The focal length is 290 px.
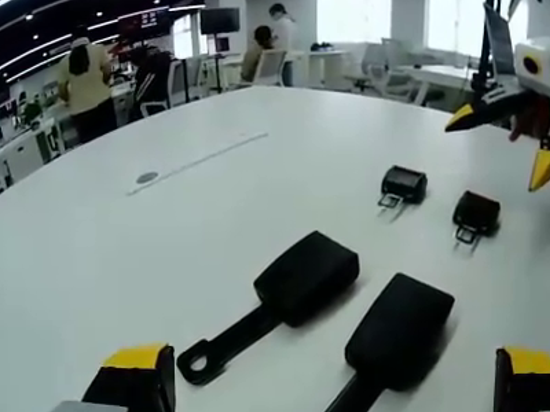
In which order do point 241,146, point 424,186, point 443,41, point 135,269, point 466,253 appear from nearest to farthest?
point 466,253, point 135,269, point 424,186, point 241,146, point 443,41

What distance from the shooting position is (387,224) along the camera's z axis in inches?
11.46

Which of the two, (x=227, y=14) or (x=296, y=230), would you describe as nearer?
(x=296, y=230)

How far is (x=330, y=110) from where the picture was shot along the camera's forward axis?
65.8 centimetres

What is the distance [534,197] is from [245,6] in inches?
238.41

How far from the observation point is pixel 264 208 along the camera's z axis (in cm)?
34.2

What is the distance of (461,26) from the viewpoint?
107.96 inches

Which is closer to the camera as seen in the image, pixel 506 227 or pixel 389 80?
pixel 506 227

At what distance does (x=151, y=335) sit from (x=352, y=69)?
4.15 metres

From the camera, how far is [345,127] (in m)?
0.56

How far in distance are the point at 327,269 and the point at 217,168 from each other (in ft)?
0.95

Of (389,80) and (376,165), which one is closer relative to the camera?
(376,165)

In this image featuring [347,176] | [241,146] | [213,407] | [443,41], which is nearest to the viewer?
[213,407]

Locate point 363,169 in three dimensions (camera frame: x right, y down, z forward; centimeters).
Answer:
(12.5, -5.2, 39.7)

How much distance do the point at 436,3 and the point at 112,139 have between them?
4.26 meters

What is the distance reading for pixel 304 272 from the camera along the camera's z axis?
21.6 cm

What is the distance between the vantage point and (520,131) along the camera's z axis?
252mm

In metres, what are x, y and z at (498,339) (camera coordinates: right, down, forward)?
(0.165, 0.106, 0.155)

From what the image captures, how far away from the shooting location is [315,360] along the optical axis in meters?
0.18

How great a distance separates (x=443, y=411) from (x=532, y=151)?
564 mm

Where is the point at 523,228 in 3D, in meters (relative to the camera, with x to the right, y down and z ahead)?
(0.285, 0.027, 0.246)

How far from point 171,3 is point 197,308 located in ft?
22.10

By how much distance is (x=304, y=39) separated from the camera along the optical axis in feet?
14.94
